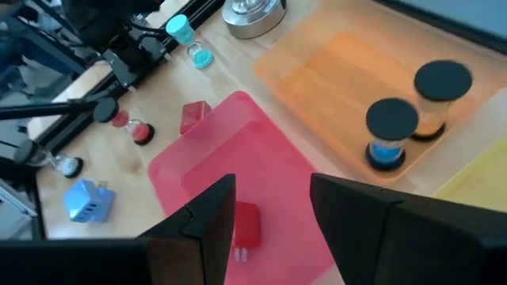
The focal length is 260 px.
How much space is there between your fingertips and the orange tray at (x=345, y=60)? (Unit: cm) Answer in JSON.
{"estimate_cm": 36.7}
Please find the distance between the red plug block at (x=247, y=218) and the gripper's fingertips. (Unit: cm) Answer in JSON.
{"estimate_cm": 23.4}
